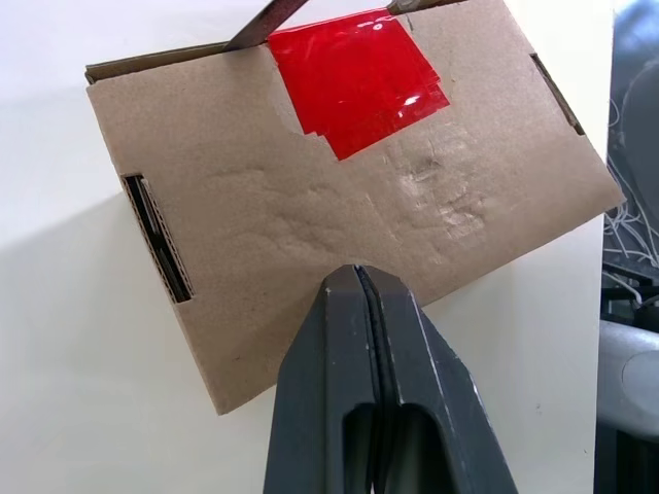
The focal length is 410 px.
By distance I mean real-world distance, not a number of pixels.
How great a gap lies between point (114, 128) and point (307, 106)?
0.164 feet

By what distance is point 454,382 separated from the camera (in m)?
0.06

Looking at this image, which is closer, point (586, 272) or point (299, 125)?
point (299, 125)

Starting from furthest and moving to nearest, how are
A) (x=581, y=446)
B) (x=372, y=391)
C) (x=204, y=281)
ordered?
1. (x=581, y=446)
2. (x=204, y=281)
3. (x=372, y=391)

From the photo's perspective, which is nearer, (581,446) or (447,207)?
(447,207)

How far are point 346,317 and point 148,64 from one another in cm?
8.5

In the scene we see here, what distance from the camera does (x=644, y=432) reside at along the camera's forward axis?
353 mm

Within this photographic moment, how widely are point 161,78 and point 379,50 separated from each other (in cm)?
6.5

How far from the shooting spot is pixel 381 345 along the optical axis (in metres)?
0.07

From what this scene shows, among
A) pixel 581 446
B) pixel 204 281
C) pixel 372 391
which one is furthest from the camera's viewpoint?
pixel 581 446

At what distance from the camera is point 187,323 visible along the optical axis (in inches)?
3.63

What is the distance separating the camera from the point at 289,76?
0.379 ft

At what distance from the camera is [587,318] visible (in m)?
0.18

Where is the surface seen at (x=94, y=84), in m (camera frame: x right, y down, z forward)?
(-0.058, -0.041, 0.100)

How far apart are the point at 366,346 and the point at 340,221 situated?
1.91 inches

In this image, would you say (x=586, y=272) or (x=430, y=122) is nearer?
(x=430, y=122)

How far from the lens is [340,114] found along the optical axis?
0.12 meters

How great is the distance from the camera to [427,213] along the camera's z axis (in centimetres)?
11.4

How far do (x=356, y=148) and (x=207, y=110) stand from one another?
0.04m

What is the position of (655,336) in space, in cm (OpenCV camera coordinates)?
(31.7, 8.6, 38.6)

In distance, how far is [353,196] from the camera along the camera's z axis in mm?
111

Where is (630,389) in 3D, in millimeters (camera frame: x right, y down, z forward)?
(270, 128, 356)

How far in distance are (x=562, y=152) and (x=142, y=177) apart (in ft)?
0.41
